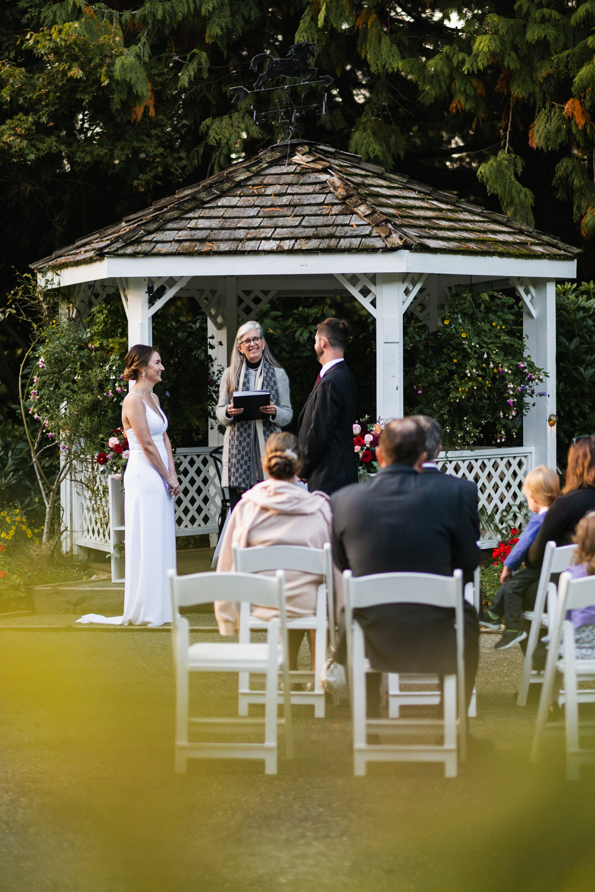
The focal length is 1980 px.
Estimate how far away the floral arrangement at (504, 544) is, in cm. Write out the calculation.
Edges: (516, 528), (494, 565)
Real size ~ 35.4 cm
Apparent size = sqrt((516 - 494)**2 + (565 - 528)**2) = 43 px
Distance = focal length * real size / apparent size = 1980 * 35.4 / 43 = 1630.0 cm
